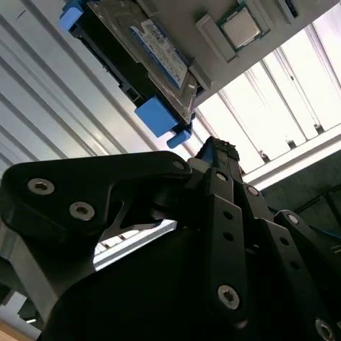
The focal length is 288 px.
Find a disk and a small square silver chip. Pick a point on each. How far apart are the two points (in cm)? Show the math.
Disk: at (154, 43), depth: about 24.6 cm
Small square silver chip: at (239, 27), depth: about 30.1 cm
Offset in the image plane: about 9.1 cm
Depth offset = 30.1 - 24.6 = 5.5 cm
Distance = sqrt(offset in the image plane^2 + depth offset^2) = sqrt(9.1^2 + 5.5^2) = 10.6 cm
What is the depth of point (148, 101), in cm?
20.1
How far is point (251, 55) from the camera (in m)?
0.322
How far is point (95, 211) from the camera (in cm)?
7.5
